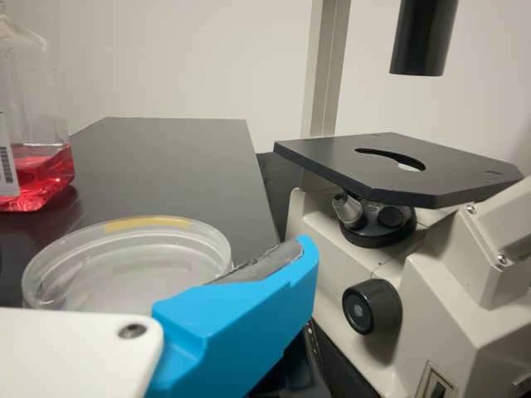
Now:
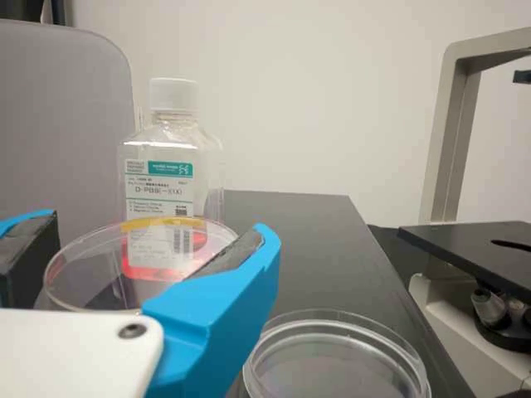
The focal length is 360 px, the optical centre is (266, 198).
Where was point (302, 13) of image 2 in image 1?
out of view
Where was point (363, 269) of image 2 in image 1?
[231, 184]
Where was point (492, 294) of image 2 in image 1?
[350, 198]
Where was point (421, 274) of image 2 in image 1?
[298, 188]
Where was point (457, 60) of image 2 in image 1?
out of view
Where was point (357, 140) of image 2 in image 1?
[262, 63]
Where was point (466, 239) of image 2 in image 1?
[333, 148]
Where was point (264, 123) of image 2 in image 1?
[160, 43]
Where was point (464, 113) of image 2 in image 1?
[338, 19]
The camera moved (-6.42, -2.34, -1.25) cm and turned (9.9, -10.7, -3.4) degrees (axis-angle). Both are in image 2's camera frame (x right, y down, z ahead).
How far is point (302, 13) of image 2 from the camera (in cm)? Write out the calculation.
Match in image 1: out of view, so can't triangulate
Depth ~ 96.2 cm
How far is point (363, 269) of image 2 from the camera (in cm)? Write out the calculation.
Match in image 1: (231, 184)
Lens distortion: small
Corrected for the turn = (231, 184) rotated by (-9.9, 10.7, 3.4) degrees = (298, 247)
Disparity in x = 298 - 363 = -65 px
Pixels from centre = 298 - 266 = 32 px
Depth = (focal length * move right - pixels from centre * move ahead) / disparity = (360 * (-6.42) - 32 * (-1.25)) / (-65) = (-2311.2 - (-40)) / (-65) = -2271.2 / (-65) = 34.9 cm
